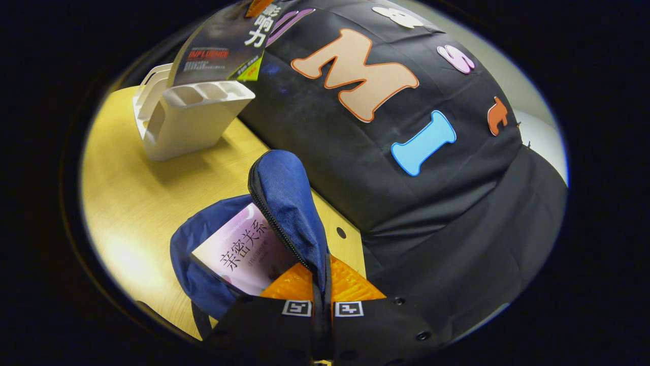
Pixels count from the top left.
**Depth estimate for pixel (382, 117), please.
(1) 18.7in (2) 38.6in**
1

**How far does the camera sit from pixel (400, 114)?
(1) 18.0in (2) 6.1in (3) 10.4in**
1

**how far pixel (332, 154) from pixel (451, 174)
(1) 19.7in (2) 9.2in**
1

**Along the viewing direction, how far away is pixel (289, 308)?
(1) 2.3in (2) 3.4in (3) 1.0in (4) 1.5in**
1

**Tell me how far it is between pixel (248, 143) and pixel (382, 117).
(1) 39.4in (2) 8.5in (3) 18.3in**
3

